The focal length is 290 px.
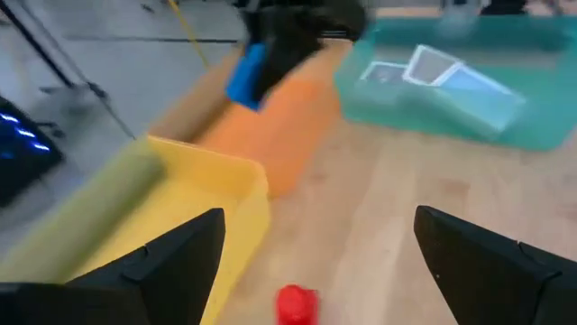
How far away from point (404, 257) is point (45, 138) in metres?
2.274

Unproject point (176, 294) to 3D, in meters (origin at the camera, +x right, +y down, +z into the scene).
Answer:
(-0.028, 0.032, 0.072)

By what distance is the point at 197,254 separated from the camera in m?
0.083

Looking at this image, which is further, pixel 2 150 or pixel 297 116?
pixel 2 150

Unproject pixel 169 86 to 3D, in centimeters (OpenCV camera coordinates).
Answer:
(-99.5, -65.1, 239.2)

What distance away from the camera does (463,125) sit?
0.320 metres

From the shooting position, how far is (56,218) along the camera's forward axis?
0.273 m

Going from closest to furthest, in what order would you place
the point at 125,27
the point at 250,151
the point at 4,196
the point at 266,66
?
the point at 266,66, the point at 250,151, the point at 4,196, the point at 125,27

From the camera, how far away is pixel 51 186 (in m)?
1.718

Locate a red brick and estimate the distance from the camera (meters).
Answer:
(296,302), 0.193 meters

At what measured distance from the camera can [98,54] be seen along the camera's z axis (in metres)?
3.113

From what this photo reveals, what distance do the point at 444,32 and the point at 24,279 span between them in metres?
0.575

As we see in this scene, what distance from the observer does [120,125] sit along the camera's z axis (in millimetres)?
2088

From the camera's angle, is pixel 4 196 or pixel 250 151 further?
pixel 4 196

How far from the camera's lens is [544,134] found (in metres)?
0.286

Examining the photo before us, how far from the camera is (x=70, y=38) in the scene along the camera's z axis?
3.395 meters

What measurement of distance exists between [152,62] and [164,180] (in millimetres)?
2894

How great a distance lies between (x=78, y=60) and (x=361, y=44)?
362.6 cm
